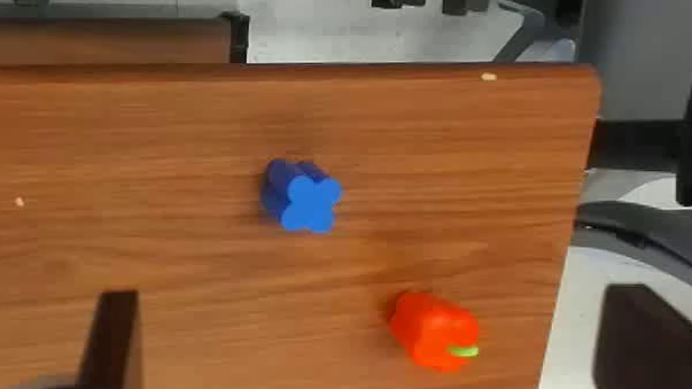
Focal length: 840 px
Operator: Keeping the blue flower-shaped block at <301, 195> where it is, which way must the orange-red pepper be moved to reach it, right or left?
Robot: Left.
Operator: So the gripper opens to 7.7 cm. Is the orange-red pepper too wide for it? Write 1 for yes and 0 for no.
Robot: 0
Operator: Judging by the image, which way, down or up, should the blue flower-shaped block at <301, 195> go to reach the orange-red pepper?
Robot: Down.
